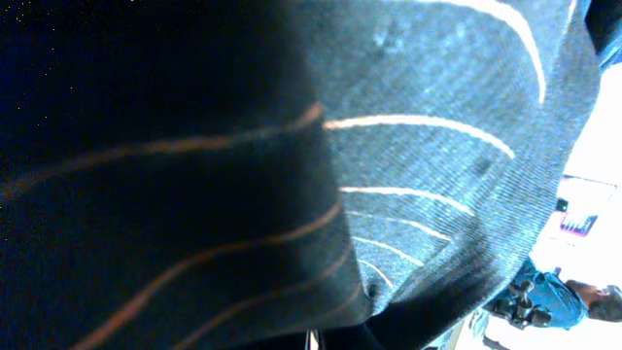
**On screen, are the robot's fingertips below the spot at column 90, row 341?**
No.

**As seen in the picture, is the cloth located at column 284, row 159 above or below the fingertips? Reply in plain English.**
The cloth located at column 284, row 159 appears above the fingertips in the picture.

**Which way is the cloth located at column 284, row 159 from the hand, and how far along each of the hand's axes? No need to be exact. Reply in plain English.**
0 centimeters left, 5 centimeters up and 1 centimeter back in the hand's frame.

